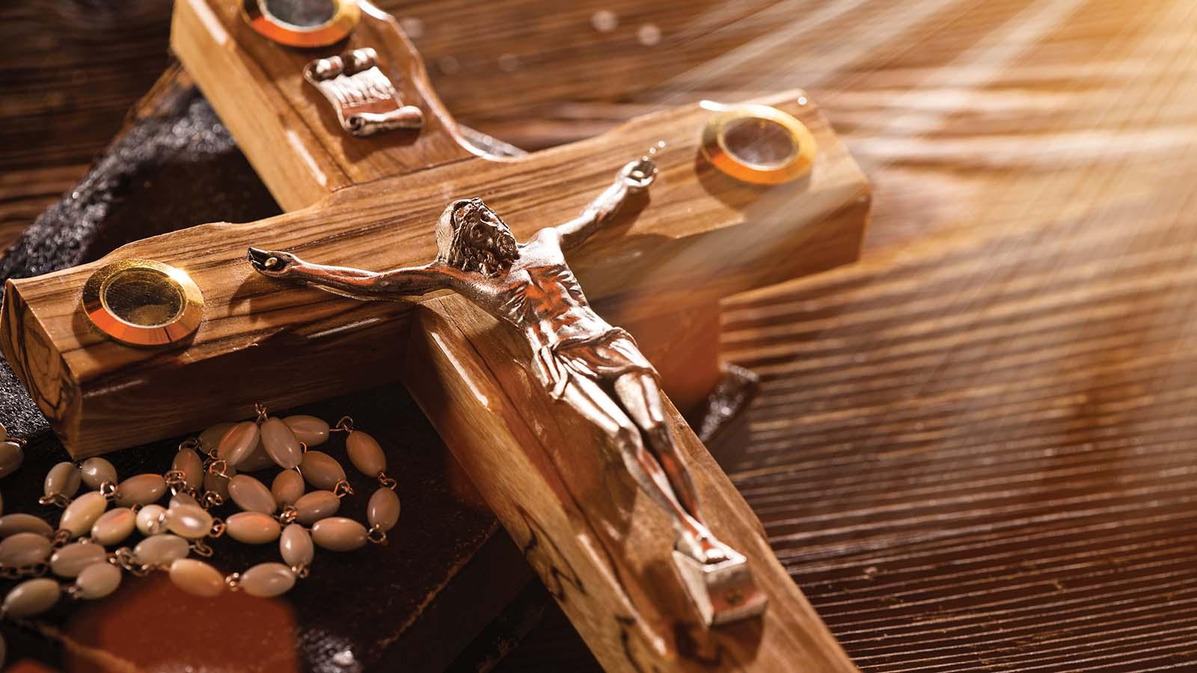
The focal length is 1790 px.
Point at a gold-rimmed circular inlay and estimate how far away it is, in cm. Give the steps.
Location: (143, 302)
Endpoints: (83, 294), (203, 312)
Size in pixels = sqrt((203 - 83)^2 + (312 - 294)^2) = 121 px
Physical size: about 1.8 cm
Depth = focal length * physical size / size in pixels = 1790 * 1.8 / 121 = 26.6 cm
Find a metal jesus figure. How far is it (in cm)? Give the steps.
Location: (548, 330)
Endpoints: (249, 250), (738, 555)
Size in pixels = sqrt((738 - 249)^2 + (555 - 250)^2) = 576 px
Physical size: about 8.4 cm
Depth = focal length * physical size / size in pixels = 1790 * 8.4 / 576 = 26.1 cm
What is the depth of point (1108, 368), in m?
0.323
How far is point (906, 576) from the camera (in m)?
0.288
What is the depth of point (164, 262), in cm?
26.7
